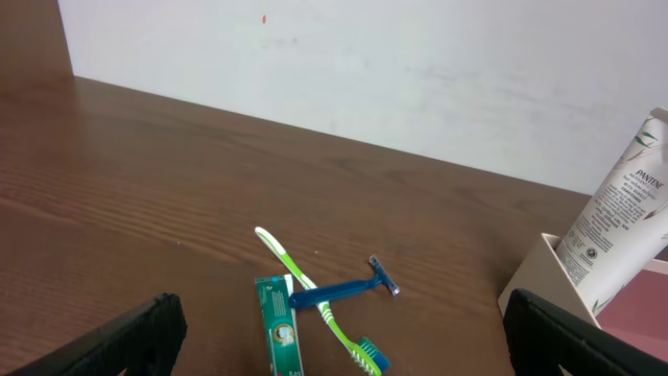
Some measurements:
Prompt: vertical distance from gripper axis to the green toothbrush (tool frame)? Round it.
Response: 15 cm down

Prompt: Distance-wise, which is closer to the fingertips: the tube located at (616, 238) or the green toothpaste box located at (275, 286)?
Response: The green toothpaste box

Prompt: I'd like the distance from the camera to the blue razor. Round it.
Response: Approximately 28 cm

Prompt: From the wrist camera, does the blue razor show up left or right of the gripper?
Response: Left

Prompt: Is the green toothbrush positioned to the left or right of the gripper in this frame?
Response: Right

